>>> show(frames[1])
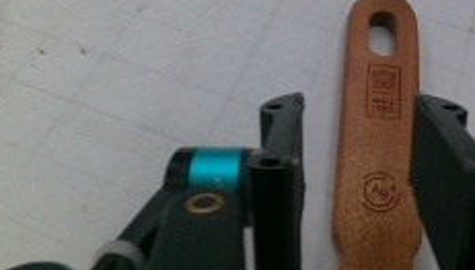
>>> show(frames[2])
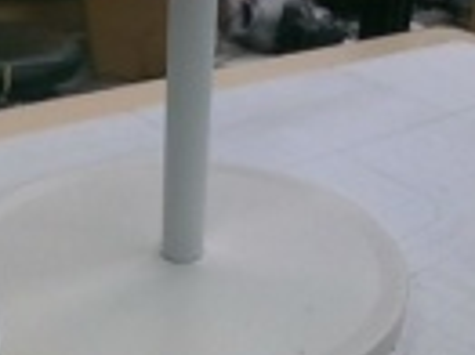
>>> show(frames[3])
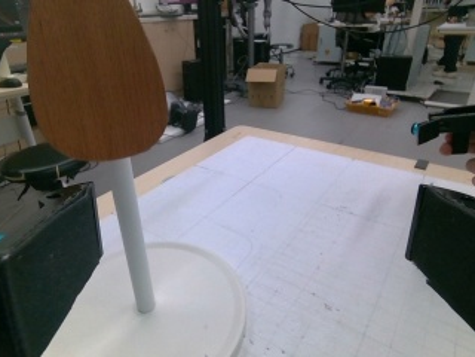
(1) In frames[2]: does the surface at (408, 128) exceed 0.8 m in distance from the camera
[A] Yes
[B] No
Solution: [B] No
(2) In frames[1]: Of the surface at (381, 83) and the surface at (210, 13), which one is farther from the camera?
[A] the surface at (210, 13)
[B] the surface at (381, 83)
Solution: [A] the surface at (210, 13)
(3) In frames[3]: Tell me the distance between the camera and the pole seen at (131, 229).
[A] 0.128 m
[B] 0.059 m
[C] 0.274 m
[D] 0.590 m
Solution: [C] 0.274 m
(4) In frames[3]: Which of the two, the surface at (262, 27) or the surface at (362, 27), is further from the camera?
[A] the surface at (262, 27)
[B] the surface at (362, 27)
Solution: [A] the surface at (262, 27)
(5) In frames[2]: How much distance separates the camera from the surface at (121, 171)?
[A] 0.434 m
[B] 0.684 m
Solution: [A] 0.434 m
